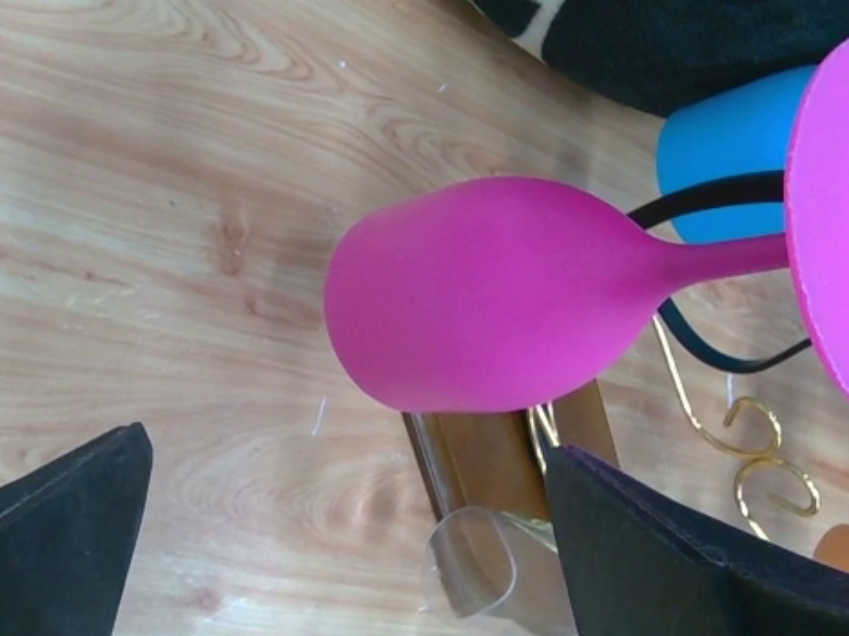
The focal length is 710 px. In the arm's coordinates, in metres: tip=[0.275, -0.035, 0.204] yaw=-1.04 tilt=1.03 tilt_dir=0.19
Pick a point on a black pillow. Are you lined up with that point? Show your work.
Black pillow: pixel (664, 13)
Going straight down, the gripper lands at: (139, 423)
Gap right in the image ≈ 0.193 m
Gap up in the image ≈ 0.186 m
Image right, in the arm's axes = (cos(yaw), sin(yaw)) = (cos(-1.04), sin(-1.04)) = (0.506, -0.862)
Image up, in the arm's axes = (-sin(yaw), cos(yaw)) = (0.862, 0.506)
Move = gap right × image right + gap up × image up = 0.193 × (0.506, -0.862) + 0.186 × (0.862, 0.506) = (0.258, -0.072) m
Target = tip + move = (0.275, -0.035) + (0.258, -0.072) = (0.533, -0.107) m
Length of the move = √(0.258² + (-0.072)²) = 0.268 m
Lined up (within 0.02 m)? 0.268 ≥ 0.02, so no
